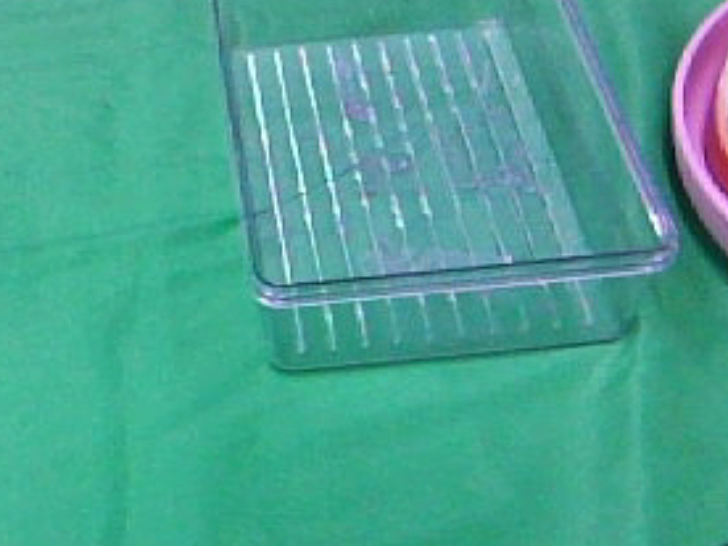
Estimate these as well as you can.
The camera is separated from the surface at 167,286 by 0.464 m.
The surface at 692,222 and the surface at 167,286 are 0.190 m apart.
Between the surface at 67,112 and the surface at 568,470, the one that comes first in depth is the surface at 568,470.
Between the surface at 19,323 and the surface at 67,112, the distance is 0.109 m.
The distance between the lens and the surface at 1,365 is 0.438 m.
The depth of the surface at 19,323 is 0.450 m.
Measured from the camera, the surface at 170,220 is 0.485 m away.
